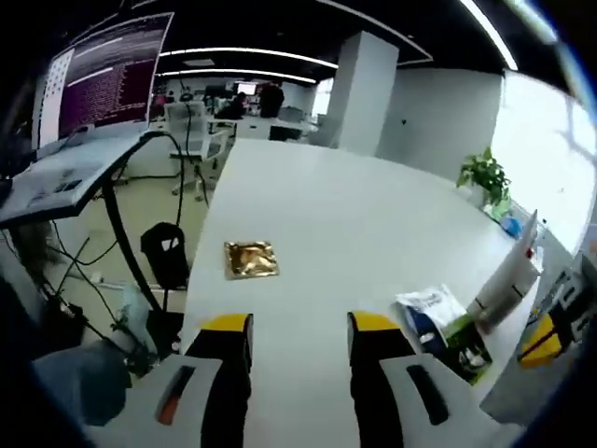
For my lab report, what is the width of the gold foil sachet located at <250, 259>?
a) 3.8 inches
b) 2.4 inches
b
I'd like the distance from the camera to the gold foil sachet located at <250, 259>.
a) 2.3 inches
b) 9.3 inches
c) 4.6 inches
b
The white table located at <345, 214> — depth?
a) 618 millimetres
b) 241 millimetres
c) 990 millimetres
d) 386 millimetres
d
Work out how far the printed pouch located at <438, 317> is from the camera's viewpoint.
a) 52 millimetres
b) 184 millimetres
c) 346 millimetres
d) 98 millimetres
b
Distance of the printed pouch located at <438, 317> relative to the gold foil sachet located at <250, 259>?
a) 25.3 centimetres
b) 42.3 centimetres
a
